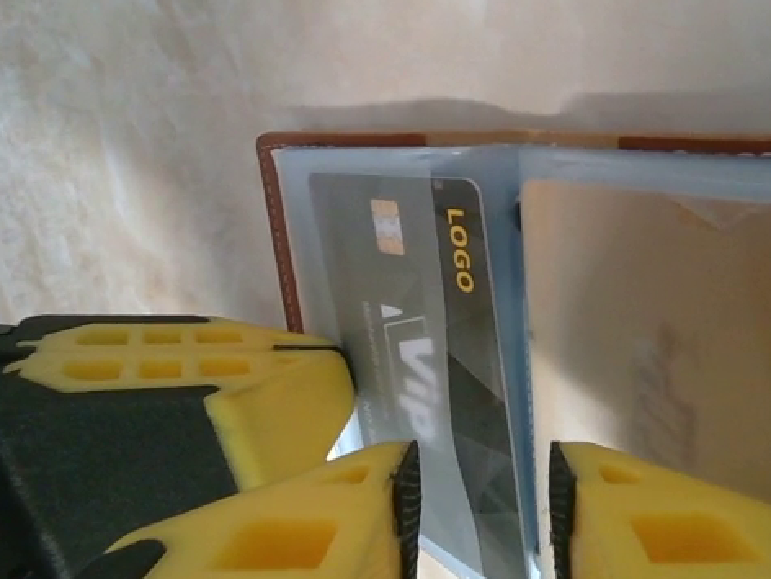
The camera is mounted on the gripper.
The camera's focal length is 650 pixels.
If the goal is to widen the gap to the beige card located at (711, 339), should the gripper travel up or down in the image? Down
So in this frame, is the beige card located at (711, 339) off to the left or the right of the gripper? Right
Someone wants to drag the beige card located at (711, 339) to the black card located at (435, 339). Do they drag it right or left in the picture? Left
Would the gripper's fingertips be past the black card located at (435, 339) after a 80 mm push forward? Yes
